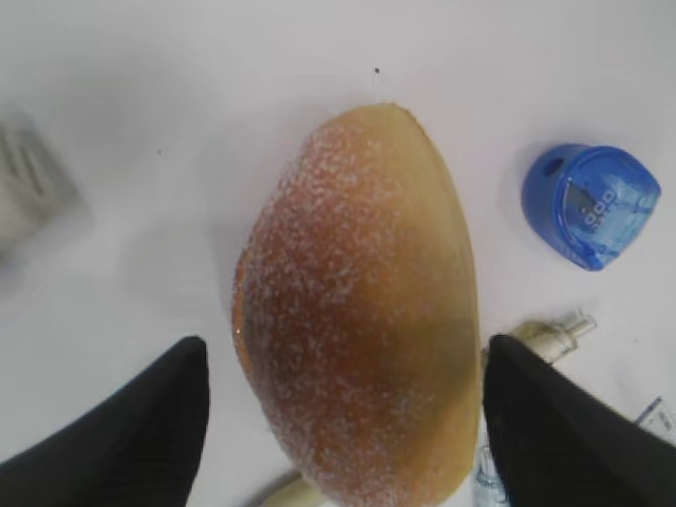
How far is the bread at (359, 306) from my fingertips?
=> 2.4 centimeters
